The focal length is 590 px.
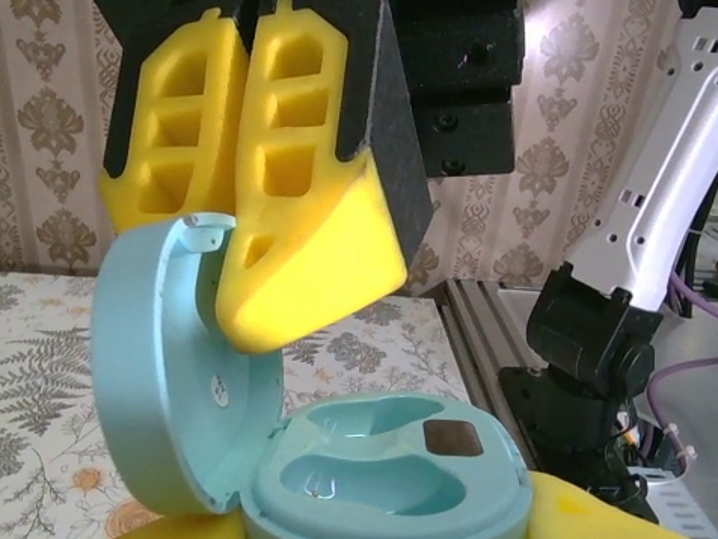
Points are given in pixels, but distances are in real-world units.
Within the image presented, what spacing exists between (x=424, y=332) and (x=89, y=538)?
0.377m

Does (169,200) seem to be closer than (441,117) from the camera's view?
Yes

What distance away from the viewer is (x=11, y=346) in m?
0.543

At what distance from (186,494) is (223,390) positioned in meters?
0.024

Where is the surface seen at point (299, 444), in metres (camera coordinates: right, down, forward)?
(-0.009, 0.027, 0.090)

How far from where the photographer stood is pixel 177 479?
0.237 ft

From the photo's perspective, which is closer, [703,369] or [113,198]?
[113,198]

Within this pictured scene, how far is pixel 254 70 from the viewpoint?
113 mm

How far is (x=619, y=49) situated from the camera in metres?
0.661

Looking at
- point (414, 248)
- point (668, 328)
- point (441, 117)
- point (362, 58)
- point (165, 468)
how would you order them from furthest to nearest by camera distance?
point (668, 328), point (441, 117), point (414, 248), point (362, 58), point (165, 468)

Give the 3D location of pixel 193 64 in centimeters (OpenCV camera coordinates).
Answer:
(-3.3, -4.1, 12.1)

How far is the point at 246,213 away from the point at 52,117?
2.168 ft

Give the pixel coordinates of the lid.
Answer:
(166, 376)

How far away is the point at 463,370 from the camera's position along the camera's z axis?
577mm

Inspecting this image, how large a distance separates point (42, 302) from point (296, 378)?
29.0cm

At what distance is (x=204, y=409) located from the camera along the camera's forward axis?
0.287 ft

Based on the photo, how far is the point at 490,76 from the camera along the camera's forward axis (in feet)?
0.479

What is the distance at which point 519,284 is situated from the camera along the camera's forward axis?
777mm
